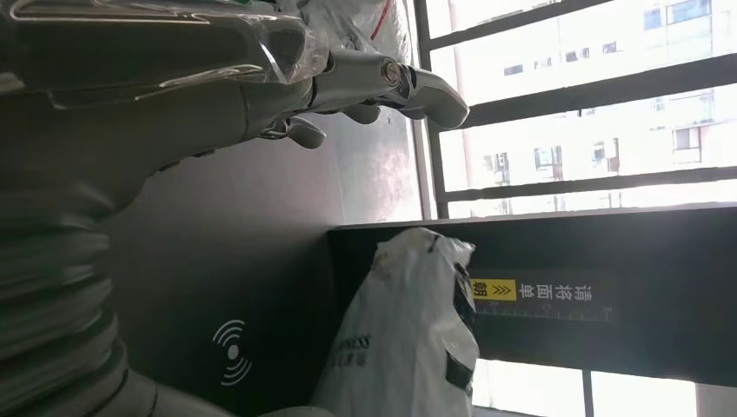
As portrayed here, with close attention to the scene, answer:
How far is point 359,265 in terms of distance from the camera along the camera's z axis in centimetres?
44.0

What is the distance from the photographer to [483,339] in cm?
36.5
